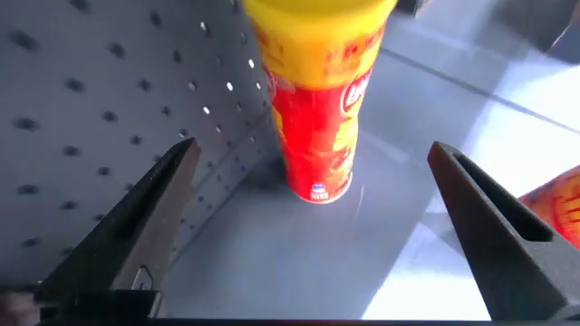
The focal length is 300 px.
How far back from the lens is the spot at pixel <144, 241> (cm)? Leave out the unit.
7.8
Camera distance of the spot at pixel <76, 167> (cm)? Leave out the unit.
15.5
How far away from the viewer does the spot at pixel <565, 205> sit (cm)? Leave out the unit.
17.2
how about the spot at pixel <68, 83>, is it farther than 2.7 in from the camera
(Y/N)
Y
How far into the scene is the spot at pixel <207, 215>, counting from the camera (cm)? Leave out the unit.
29.0
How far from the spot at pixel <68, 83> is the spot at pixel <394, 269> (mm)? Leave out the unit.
263
